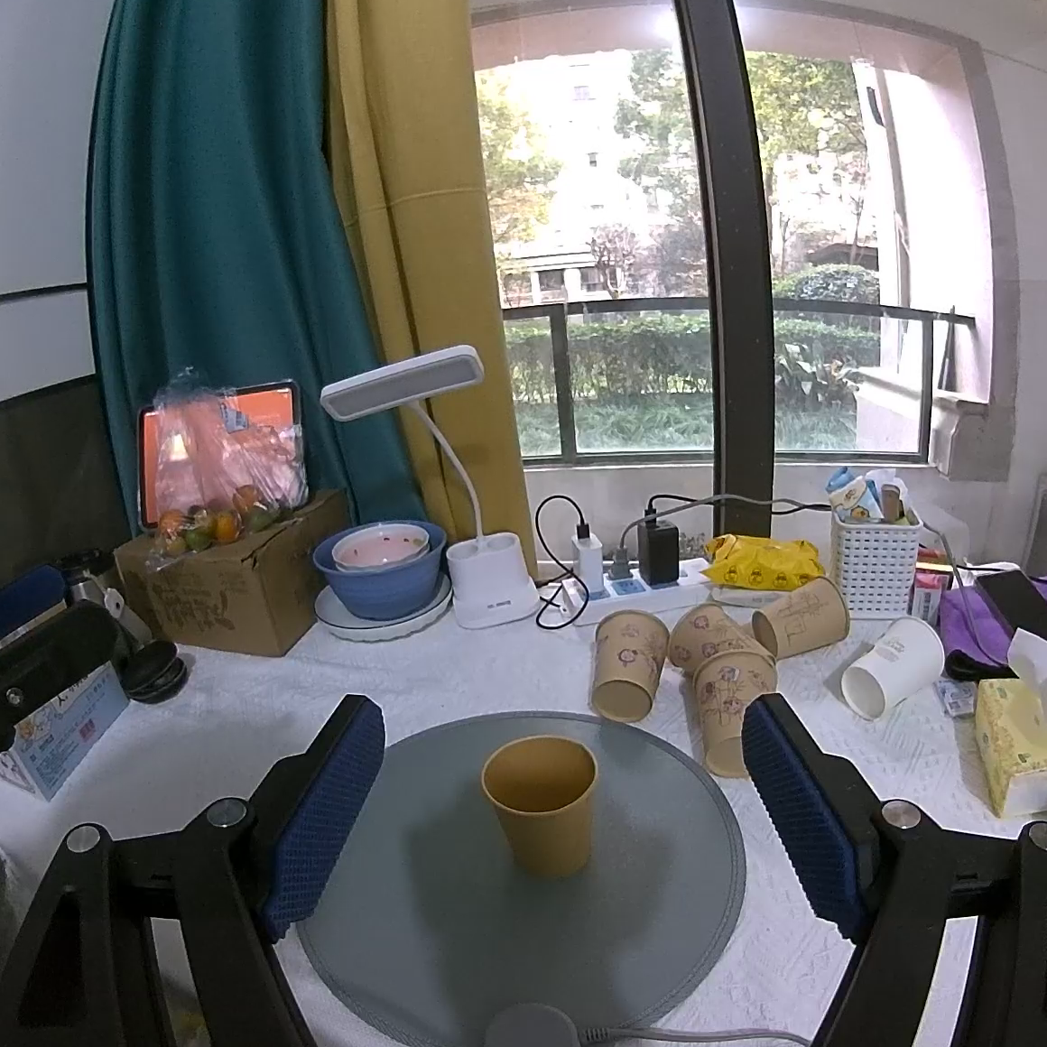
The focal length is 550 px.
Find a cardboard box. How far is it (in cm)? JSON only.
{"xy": [237, 582], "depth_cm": 51.8}
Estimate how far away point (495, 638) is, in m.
0.577
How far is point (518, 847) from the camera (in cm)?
29.2
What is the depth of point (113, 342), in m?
0.520
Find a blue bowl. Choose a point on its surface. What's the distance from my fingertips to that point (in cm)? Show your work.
Where the fingertips would meet: pixel (565, 704), depth ≈ 12.9 cm
Blue bowl: pixel (382, 582), depth ≈ 57.7 cm
Forward = object depth - fingertip depth = 57.7 - 12.9 = 44.8 cm
Right of the fingertips ≈ -19.7 cm
Down from the fingertips ≈ -0.5 cm
Straight-line distance = sqrt(forward^2 + right^2 + down^2) = sqrt(44.8^2 + (-19.7)^2 + (-0.5)^2) = 48.9 cm
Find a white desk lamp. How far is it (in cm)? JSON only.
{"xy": [495, 589], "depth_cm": 62.7}
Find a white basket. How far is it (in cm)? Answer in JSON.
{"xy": [878, 560], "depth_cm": 51.8}
